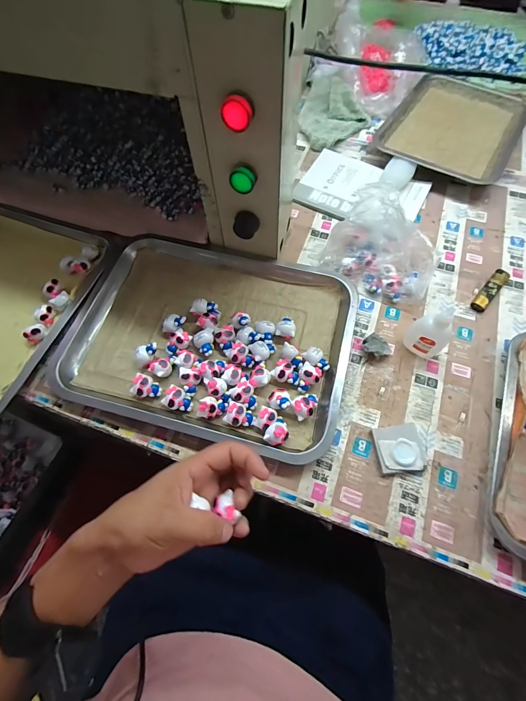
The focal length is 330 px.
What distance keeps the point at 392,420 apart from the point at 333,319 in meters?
0.15

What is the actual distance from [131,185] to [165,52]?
284 millimetres

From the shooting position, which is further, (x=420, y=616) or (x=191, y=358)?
(x=420, y=616)

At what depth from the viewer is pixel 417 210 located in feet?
1.69

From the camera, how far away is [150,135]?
0.54 meters

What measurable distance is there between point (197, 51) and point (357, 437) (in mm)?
398

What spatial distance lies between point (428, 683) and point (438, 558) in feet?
2.68

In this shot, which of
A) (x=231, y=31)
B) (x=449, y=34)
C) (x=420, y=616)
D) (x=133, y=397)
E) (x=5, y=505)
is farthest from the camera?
(x=420, y=616)

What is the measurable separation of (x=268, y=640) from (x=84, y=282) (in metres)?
0.50

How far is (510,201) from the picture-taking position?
0.52m

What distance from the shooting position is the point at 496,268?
0.47m

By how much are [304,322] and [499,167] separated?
1.356 ft

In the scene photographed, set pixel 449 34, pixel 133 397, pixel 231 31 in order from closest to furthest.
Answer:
pixel 231 31 < pixel 133 397 < pixel 449 34

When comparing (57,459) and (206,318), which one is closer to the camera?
(206,318)

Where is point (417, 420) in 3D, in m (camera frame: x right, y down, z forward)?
(0.181, 0.083, 0.382)

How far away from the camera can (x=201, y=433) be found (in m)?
0.36

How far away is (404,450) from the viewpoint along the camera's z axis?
1.159 ft

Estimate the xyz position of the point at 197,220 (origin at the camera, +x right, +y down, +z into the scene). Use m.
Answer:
(-0.100, -0.200, 0.501)

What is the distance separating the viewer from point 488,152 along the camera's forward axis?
0.55 meters

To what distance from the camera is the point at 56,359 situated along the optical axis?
0.41 meters

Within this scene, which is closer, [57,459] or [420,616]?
[57,459]

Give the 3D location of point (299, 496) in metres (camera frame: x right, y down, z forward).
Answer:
(0.039, 0.156, 0.348)

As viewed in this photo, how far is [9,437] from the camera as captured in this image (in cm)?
62.2
